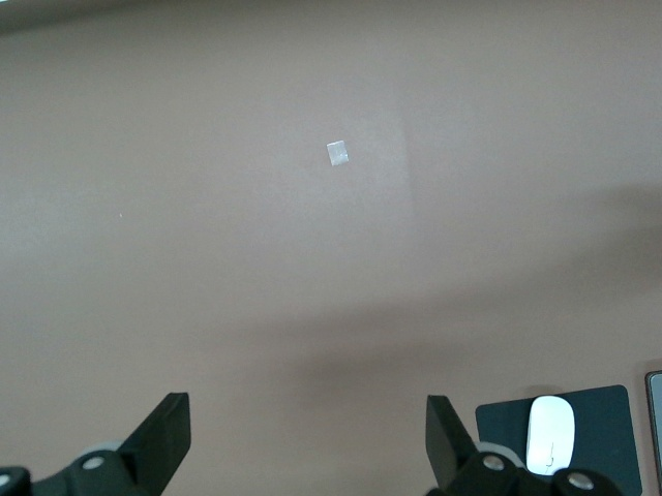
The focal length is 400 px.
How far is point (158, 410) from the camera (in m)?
0.134
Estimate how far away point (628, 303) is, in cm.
53.3
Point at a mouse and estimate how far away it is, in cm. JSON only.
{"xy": [551, 431], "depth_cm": 53.0}
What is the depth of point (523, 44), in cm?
51.7
